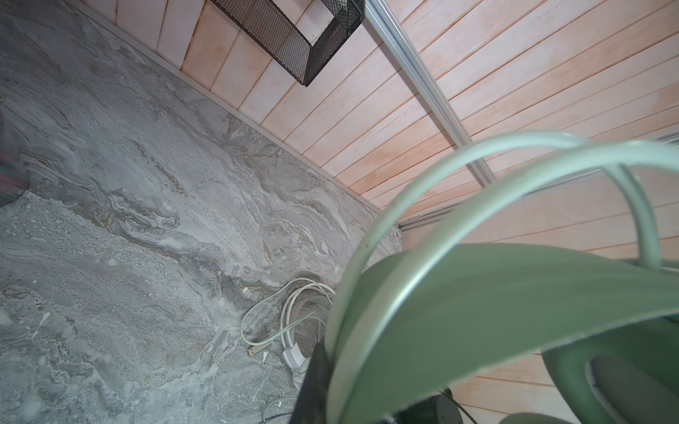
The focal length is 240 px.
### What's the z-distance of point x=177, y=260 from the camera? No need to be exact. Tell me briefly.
The camera sees point x=177, y=260 at a depth of 43 cm.

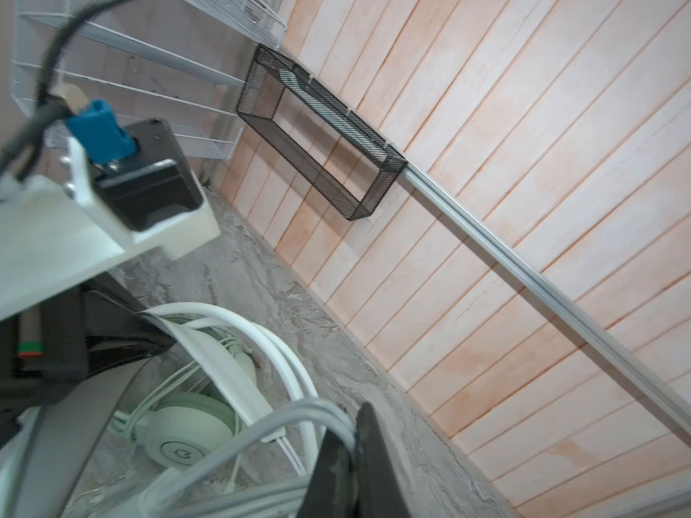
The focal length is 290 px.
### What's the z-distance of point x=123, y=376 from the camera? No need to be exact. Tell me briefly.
The camera sees point x=123, y=376 at a depth of 19 cm.

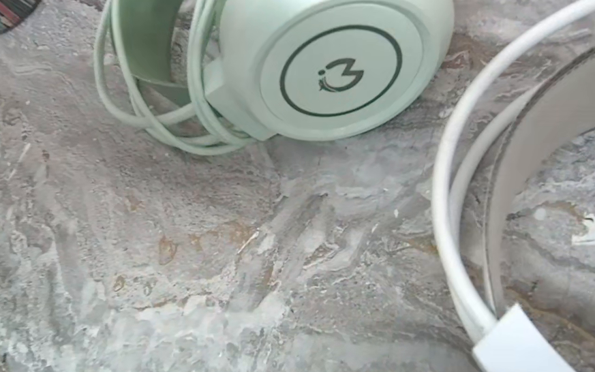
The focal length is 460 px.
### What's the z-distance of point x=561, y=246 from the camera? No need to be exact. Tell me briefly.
The camera sees point x=561, y=246 at a depth of 19 cm.

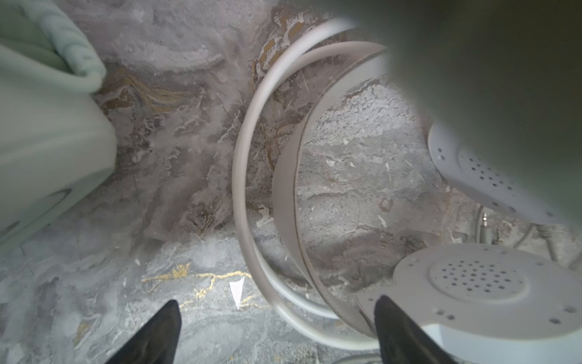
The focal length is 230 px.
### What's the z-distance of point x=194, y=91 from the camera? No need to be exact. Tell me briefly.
The camera sees point x=194, y=91 at a depth of 13 cm.

